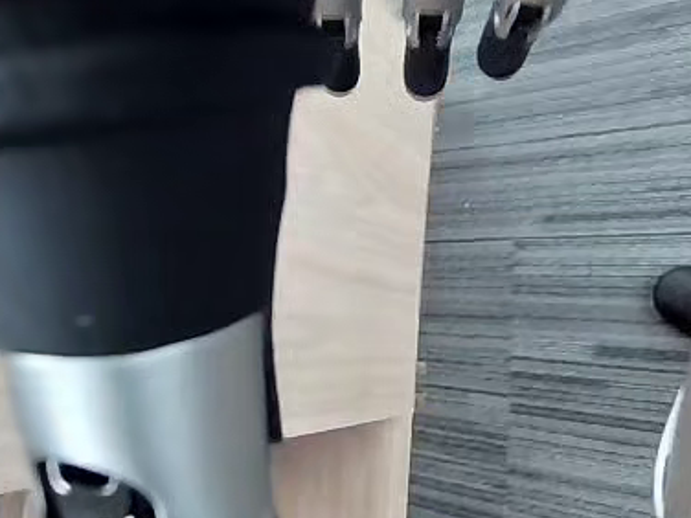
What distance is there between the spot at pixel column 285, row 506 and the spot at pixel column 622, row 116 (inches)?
roughly 24.6 inches
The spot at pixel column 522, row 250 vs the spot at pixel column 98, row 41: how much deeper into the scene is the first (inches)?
roughly 24.6 inches
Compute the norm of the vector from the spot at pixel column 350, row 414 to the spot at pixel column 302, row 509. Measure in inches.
roughly 8.2 inches
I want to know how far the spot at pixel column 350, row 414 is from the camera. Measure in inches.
roughly 23.0 inches
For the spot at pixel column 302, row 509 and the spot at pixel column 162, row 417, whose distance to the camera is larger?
the spot at pixel column 302, row 509
